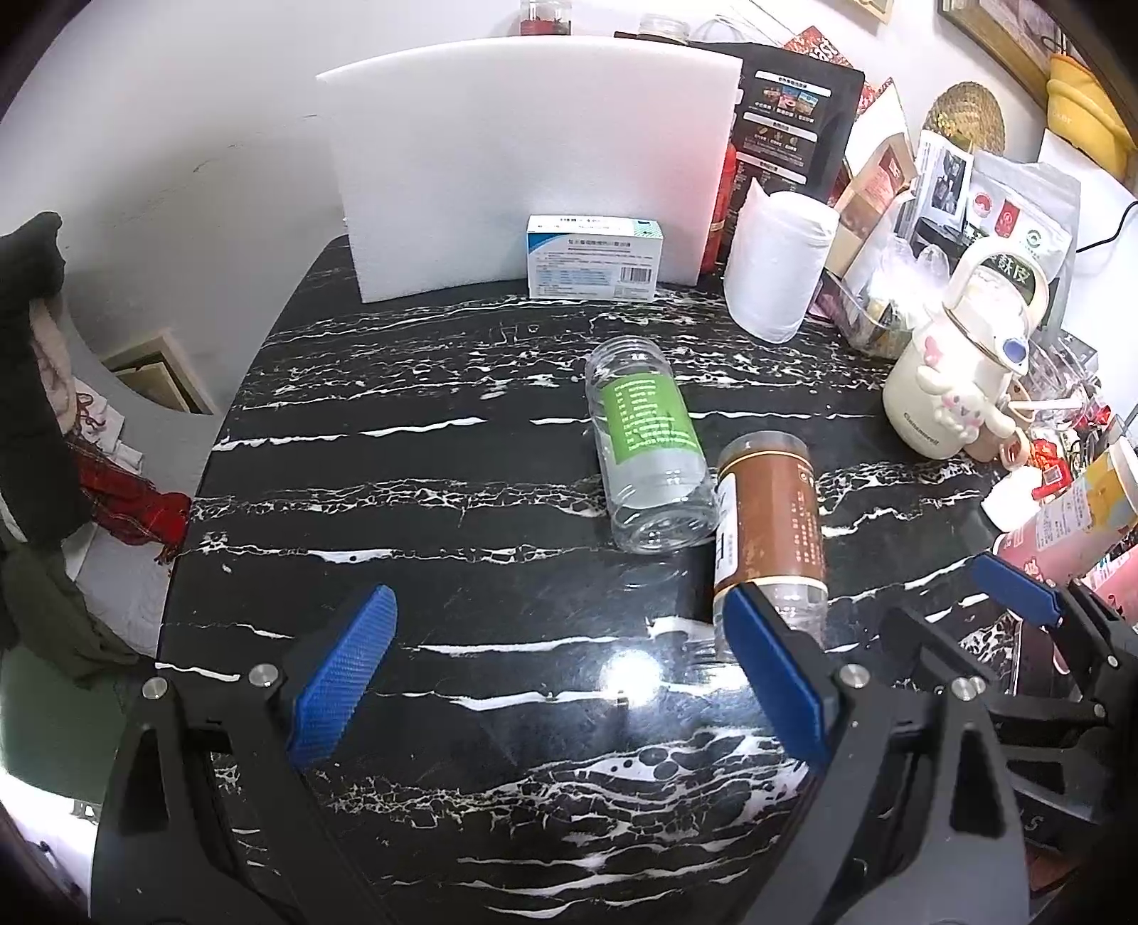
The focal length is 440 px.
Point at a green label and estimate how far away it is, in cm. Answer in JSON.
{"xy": [646, 413], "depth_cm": 23.6}
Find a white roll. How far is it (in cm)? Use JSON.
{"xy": [784, 233], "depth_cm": 29.5}
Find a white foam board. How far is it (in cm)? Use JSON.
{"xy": [456, 142], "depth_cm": 29.8}
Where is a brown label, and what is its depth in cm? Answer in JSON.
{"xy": [768, 502], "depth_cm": 20.4}
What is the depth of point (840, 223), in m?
0.338
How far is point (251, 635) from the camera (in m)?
0.207
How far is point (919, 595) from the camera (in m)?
0.222
